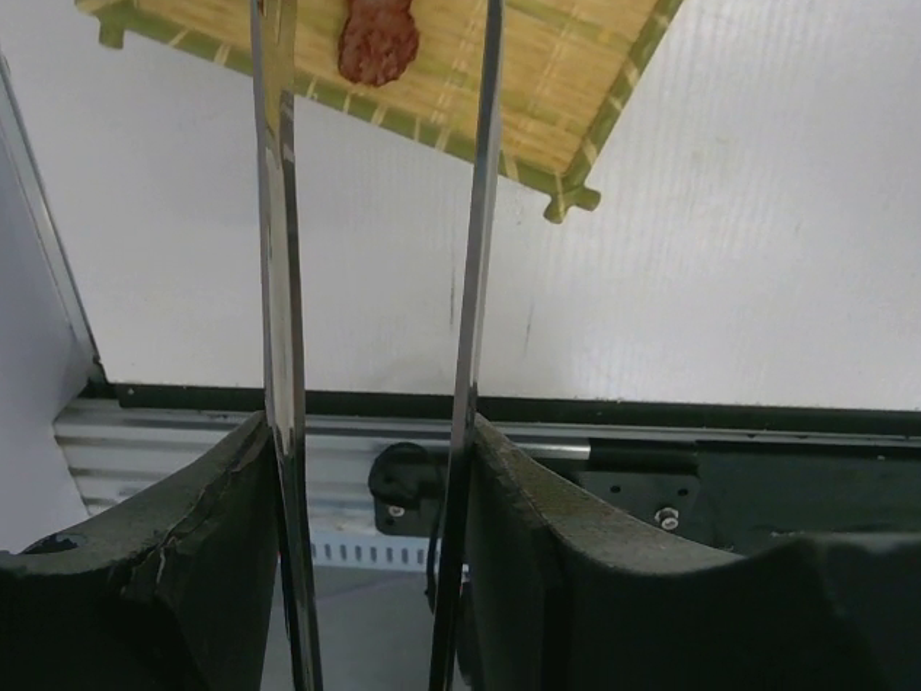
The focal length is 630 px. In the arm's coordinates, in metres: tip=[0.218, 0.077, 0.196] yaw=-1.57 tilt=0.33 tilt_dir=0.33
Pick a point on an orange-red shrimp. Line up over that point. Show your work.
Orange-red shrimp: at (379, 34)
Spot straight below the gripper: (418, 188)
Offset right in the picture ≈ -0.016 m
Offset up in the picture ≈ 0.068 m
Picture right, in the arm's axes = (cos(yaw), sin(yaw)) = (cos(-1.57), sin(-1.57)) = (0.001, -1.000)
Picture up, in the arm's axes = (-sin(yaw), cos(yaw)) = (1.000, 0.001)
Move = offset right × picture right + offset up × picture up = -0.016 × (0.001, -1.000) + 0.068 × (1.000, 0.001) = (0.068, 0.016) m
New position = tip + move = (0.218, 0.077) + (0.068, 0.016) = (0.286, 0.093) m
Length of the move = √(0.068² + 0.016²) = 0.070 m
Lined up already (within 0.02 m)? 0.070 ≥ 0.02, so no
